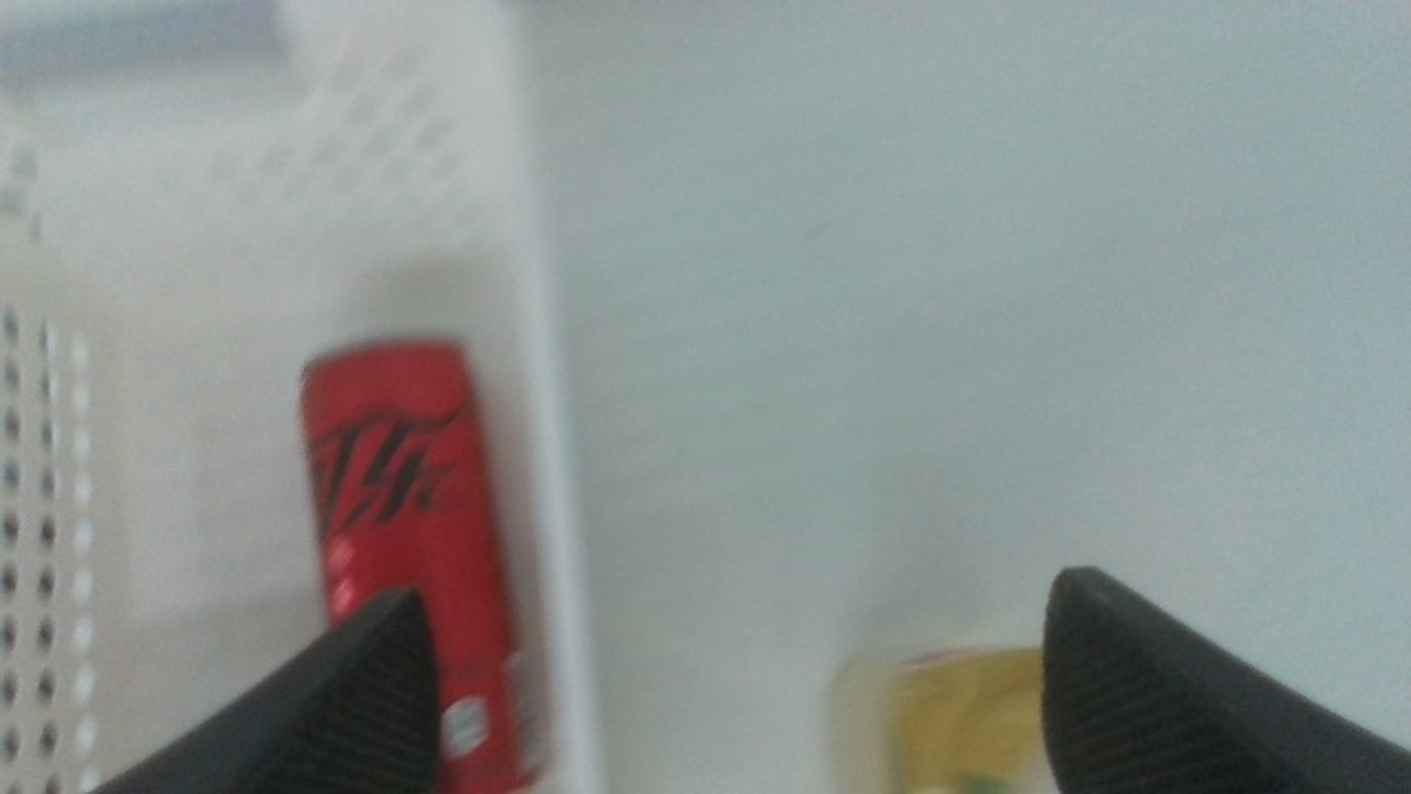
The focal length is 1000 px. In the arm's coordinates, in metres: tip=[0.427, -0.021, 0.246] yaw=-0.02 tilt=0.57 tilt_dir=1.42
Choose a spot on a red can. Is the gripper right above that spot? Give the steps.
Red can: at (408, 550)
Going straight down, the gripper lands at: (670, 621)
Offset right in the image ≈ -0.072 m
Offset up in the image ≈ 0.023 m
Image right, in the arm's axes = (cos(yaw), sin(yaw)) = (cos(-0.02), sin(-0.02)) = (1.000, -0.020)
Image up, in the arm's axes = (-sin(yaw), cos(yaw)) = (0.020, 1.000)
Move = offset right × image right + offset up × image up = -0.072 × (1.000, -0.020) + 0.023 × (0.020, 1.000) = (-0.072, 0.024) m
Goal = tip + move = (0.427, -0.021) + (-0.072, 0.024) = (0.355, 0.003) m
Distance to move = √((-0.072)² + 0.024²) = 0.076 m
Lined up (within 0.02 m)? 0.076 ≥ 0.02, so no
